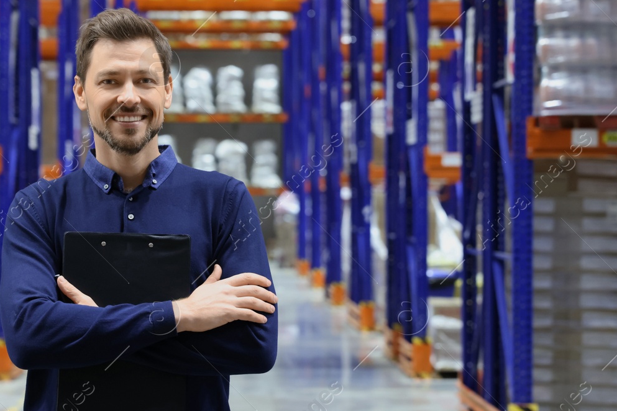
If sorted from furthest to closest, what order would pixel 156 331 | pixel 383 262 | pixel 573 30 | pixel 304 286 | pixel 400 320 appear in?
pixel 304 286 → pixel 383 262 → pixel 400 320 → pixel 573 30 → pixel 156 331

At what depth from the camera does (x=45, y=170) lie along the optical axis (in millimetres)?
11918

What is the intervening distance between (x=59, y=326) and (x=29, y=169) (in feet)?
29.9

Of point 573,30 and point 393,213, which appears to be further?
point 393,213

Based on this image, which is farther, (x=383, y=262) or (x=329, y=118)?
(x=329, y=118)

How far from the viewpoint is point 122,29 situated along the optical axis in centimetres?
218

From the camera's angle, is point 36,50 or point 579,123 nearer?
point 579,123

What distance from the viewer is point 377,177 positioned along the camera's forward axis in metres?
13.5

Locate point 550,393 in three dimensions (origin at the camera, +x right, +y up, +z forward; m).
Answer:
(1.71, -1.33, 7.34)

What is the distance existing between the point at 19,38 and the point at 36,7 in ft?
1.65

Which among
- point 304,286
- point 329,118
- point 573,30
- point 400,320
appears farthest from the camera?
point 304,286

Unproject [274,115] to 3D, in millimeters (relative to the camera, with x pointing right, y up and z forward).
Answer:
(-769, 2055, 23523)

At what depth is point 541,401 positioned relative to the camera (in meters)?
7.34

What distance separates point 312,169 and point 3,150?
997cm

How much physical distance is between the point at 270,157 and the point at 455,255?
11193 millimetres

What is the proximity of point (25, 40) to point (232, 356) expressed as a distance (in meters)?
8.93

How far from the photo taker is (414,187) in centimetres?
1032

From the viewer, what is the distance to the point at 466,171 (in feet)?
26.9

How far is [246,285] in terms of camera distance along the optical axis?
221 centimetres

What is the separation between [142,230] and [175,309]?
0.20 meters

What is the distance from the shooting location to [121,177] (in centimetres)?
225

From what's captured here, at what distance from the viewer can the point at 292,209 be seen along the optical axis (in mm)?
24252

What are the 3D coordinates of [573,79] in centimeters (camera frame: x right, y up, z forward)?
(167, 80, 654)
